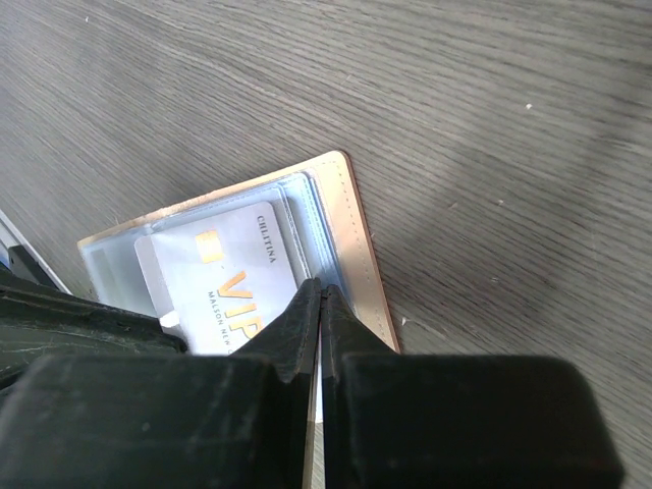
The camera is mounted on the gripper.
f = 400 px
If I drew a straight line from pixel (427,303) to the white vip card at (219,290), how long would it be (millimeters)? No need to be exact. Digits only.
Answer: 75
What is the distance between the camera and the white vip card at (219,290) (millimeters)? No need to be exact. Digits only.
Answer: 149
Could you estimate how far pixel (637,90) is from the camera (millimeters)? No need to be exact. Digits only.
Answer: 89
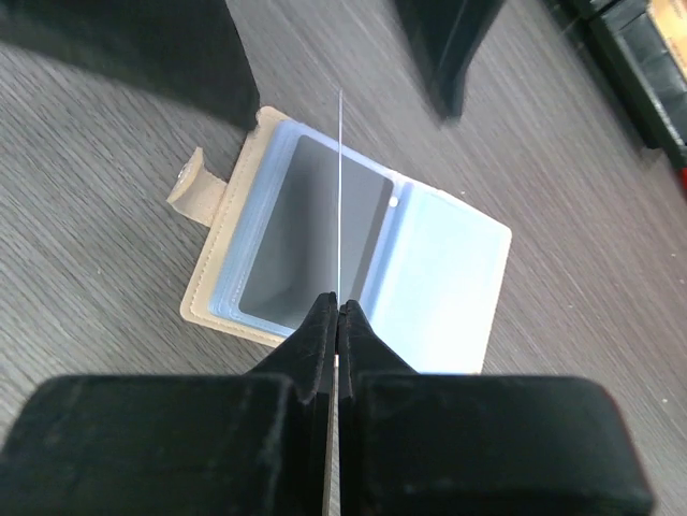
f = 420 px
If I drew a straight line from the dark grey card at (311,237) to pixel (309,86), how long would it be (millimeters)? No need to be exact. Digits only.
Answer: 78
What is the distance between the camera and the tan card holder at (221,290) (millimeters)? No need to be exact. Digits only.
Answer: 176
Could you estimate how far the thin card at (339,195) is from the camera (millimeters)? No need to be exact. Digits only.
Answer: 199
